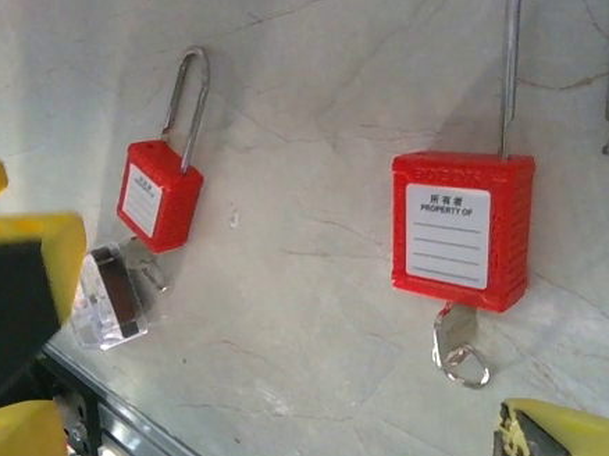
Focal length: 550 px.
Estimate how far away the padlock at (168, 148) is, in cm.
27.6
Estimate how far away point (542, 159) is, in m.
0.16
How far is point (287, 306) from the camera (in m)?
0.25
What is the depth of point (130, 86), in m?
0.30
